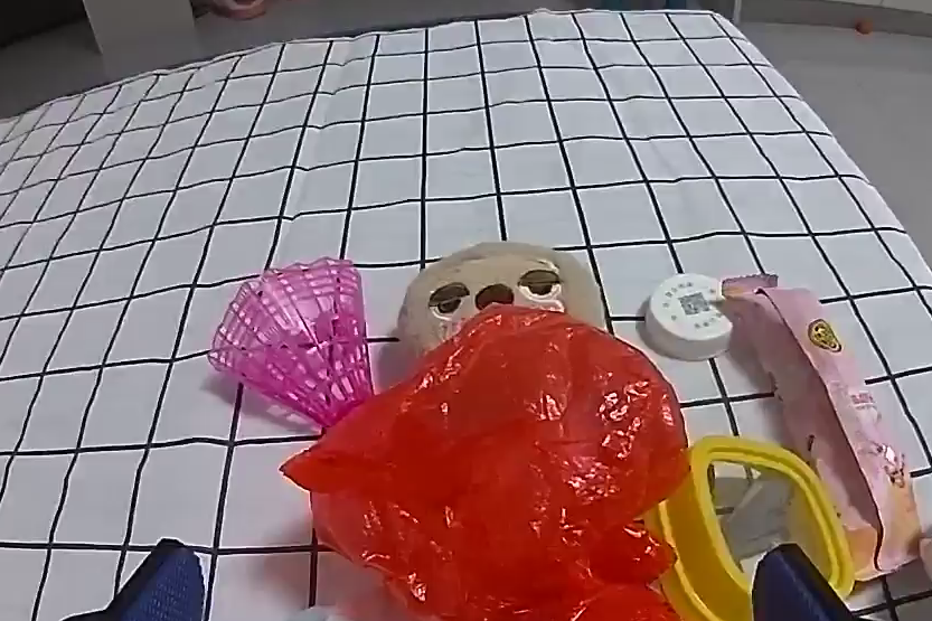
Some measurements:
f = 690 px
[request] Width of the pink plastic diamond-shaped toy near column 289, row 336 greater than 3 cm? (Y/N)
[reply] Y
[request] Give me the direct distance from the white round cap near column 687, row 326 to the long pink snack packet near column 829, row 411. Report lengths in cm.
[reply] Close to 6.8 cm.
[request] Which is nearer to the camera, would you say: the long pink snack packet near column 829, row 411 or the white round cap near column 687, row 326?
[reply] The long pink snack packet is nearer.
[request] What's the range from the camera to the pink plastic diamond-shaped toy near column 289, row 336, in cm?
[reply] Roughly 24.7 cm from the viewpoint.
